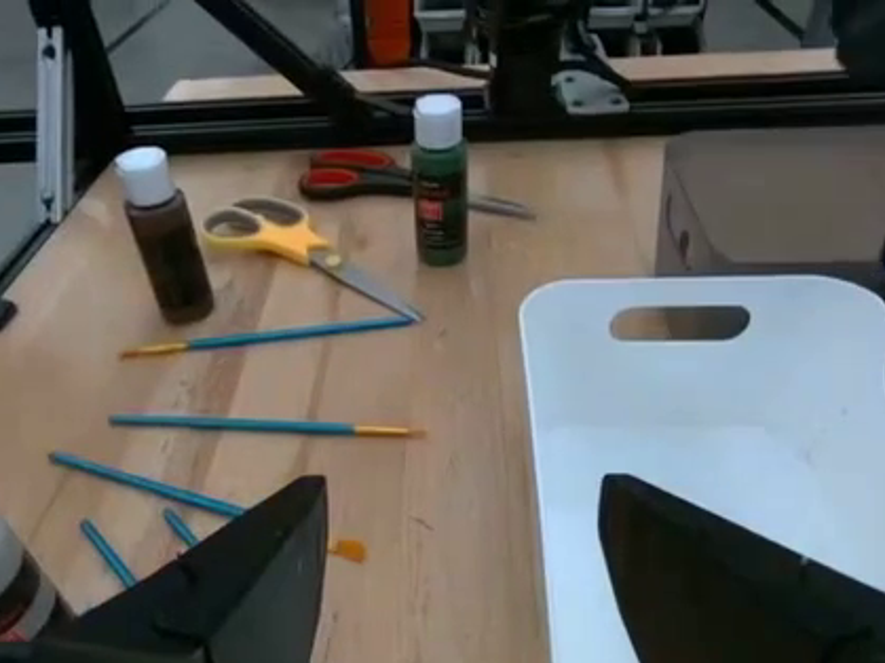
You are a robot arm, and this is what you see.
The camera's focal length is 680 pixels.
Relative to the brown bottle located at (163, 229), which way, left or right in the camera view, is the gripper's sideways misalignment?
right
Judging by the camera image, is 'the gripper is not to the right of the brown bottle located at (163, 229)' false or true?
false
